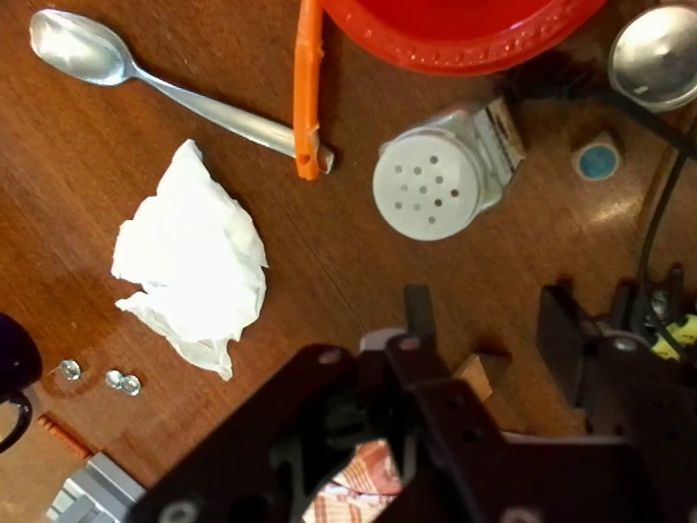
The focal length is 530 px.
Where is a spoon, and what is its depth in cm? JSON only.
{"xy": [72, 42], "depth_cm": 32.0}
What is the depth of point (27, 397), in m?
0.532
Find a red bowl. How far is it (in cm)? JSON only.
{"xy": [437, 37], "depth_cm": 22.7}
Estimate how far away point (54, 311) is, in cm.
46.3
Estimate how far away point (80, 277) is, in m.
0.433
